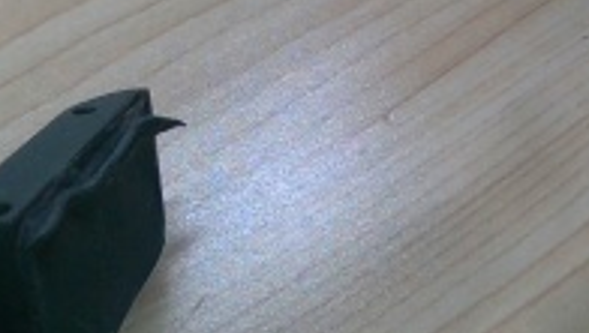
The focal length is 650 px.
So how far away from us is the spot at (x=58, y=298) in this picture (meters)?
Roughly 0.073 m from the viewpoint.

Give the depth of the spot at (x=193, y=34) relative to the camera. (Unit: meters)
Around 0.131 m.

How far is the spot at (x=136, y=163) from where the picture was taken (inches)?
Around 3.5 in.

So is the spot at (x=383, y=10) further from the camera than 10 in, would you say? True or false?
False

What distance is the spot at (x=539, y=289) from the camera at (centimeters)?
11.7 cm.

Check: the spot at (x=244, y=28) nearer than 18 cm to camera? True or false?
True

